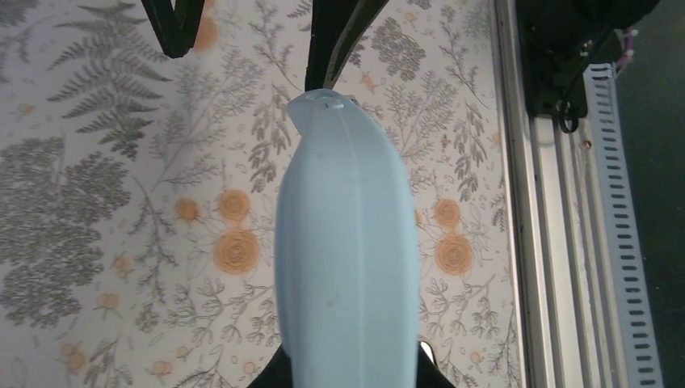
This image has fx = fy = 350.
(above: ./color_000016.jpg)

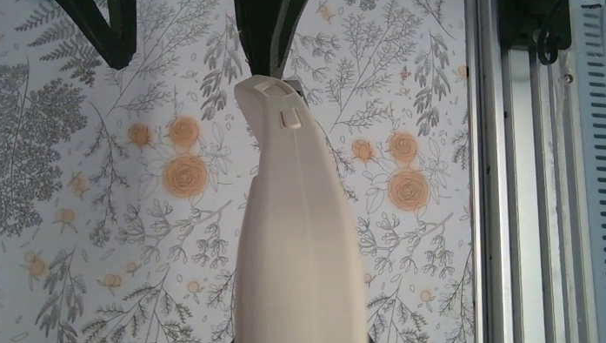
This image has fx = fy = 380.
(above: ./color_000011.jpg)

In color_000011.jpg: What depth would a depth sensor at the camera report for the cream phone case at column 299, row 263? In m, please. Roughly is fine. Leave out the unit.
0.06
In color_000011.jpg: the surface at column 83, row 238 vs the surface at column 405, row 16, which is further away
surface at column 405, row 16
